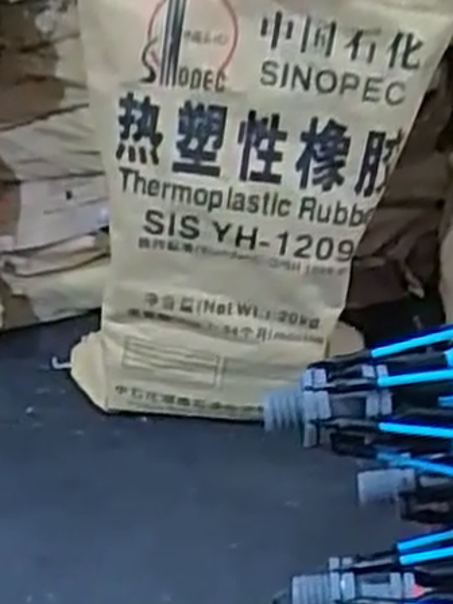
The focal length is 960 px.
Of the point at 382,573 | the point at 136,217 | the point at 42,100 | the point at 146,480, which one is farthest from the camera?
the point at 42,100

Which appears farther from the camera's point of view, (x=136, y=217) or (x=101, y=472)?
(x=101, y=472)

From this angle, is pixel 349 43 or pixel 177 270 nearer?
pixel 349 43

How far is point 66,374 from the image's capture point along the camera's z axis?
5.664 feet

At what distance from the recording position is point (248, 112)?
128.9 centimetres

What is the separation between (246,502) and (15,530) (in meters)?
0.374

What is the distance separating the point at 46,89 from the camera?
1.703 metres

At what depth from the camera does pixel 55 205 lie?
1781 millimetres

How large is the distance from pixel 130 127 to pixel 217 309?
0.981 feet

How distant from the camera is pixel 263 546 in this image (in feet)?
4.547

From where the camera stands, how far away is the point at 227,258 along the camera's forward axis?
139.1cm

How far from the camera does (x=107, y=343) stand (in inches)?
61.30

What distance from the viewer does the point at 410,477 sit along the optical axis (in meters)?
0.338

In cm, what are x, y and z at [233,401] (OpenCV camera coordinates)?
(1.3, 16.3, 157.5)

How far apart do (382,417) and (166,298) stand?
1183 millimetres

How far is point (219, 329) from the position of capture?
1.469m

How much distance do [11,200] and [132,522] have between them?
67.4 centimetres

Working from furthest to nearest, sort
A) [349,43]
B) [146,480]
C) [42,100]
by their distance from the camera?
[42,100]
[146,480]
[349,43]

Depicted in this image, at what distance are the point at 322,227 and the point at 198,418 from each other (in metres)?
0.434

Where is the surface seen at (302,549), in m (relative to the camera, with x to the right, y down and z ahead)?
(0.110, 0.354, 1.352)

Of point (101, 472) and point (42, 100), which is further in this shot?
point (42, 100)

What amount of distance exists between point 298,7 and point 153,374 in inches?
24.18

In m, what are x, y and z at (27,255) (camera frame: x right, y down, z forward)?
(-0.377, -0.088, 1.814)
